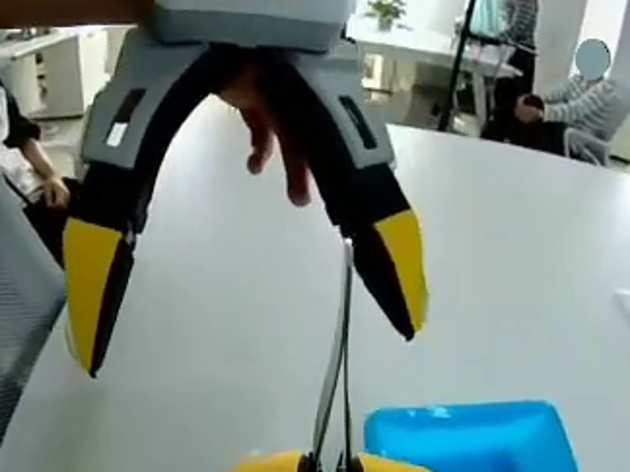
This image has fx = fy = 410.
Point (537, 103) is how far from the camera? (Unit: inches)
73.6 in.
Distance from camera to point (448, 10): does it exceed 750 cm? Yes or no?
No.
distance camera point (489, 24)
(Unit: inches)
61.9 in.
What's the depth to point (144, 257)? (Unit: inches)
14.7 in.
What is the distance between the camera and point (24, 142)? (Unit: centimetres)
80.4 cm.
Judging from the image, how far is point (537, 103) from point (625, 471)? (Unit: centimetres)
210.4 cm.
